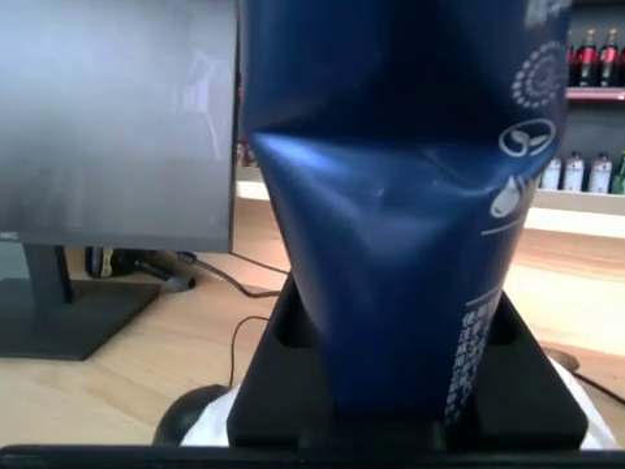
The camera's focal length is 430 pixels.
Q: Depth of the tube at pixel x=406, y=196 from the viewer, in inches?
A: Estimated at 1.9 inches.
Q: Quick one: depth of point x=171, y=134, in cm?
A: It's 49.1 centimeters away.
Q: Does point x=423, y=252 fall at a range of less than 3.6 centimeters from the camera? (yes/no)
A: No
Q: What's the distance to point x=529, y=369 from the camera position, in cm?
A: Its depth is about 7.3 centimeters.
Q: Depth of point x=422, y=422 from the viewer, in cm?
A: The camera is 6.7 centimeters from point x=422, y=422.
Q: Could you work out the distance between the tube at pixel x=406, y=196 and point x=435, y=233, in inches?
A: 0.2 inches or so.
